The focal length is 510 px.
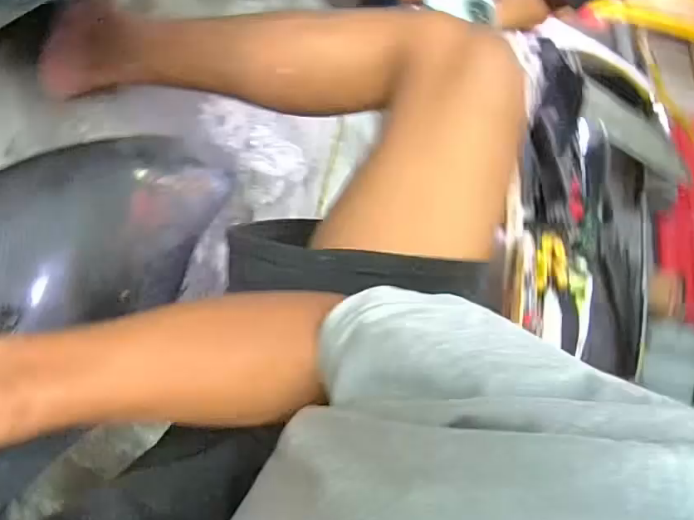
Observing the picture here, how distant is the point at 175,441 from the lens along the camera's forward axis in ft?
1.355

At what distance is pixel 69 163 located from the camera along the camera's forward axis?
40.3 cm

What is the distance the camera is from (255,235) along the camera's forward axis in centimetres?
49.3

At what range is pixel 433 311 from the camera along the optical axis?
0.904ft

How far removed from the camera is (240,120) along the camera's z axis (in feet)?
2.612

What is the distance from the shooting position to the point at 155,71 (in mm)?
484

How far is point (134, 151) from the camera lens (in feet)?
1.603

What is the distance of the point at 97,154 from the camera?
438 mm
